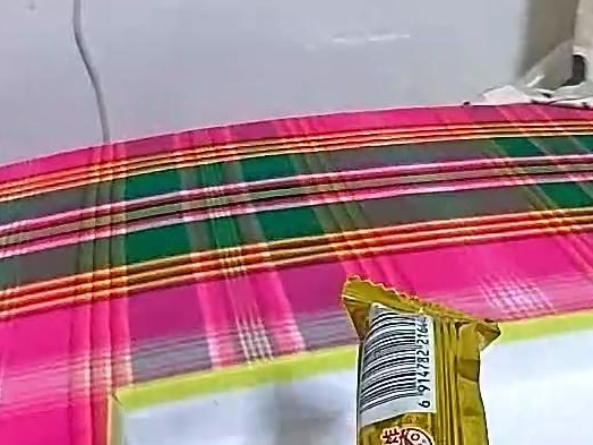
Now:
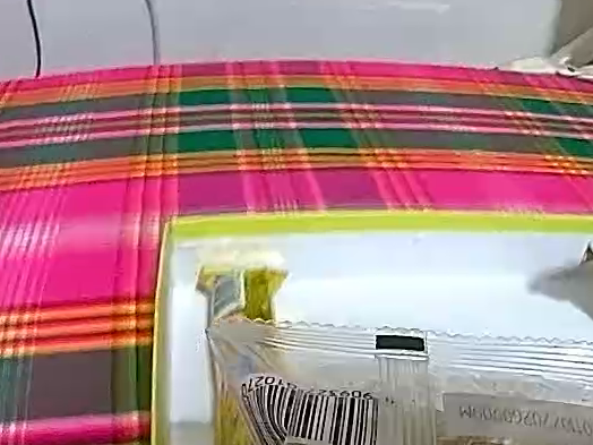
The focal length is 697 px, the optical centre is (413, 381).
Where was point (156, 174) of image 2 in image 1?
[104, 295]
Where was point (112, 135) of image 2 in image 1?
[54, 245]
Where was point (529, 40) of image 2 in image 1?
[497, 66]
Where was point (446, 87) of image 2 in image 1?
[415, 137]
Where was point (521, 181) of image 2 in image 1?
[506, 251]
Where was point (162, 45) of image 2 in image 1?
[108, 110]
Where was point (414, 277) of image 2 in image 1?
hidden
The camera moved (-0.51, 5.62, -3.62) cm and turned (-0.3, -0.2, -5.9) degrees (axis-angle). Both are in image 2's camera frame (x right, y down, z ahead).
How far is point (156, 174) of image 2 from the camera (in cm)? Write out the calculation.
Same point in image 1: (104, 295)
Lens distortion: too large to triangulate
Depth by eye ≈ 36.3 cm
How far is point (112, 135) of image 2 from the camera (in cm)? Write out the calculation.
Same point in image 1: (54, 245)
Lens distortion: too large to triangulate
Depth by eye ≈ 39.5 cm
